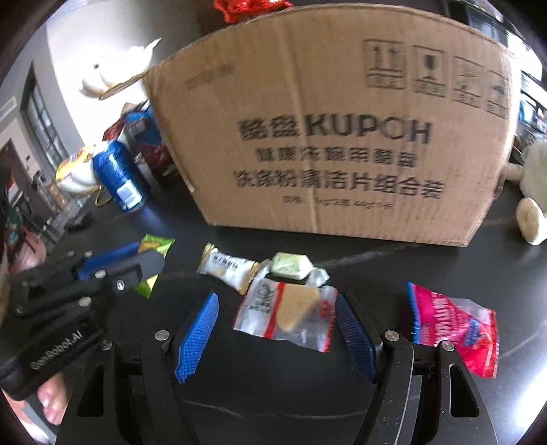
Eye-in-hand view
To set a cup down right next to the cardboard box located at (369, 121), which side of the image should it go on, left or right?
(A) left
(B) right
B
A crop window starts centred on the image; to bring it closer to the cardboard box located at (369, 121), should it slide left or right?
(A) right
(B) left
A
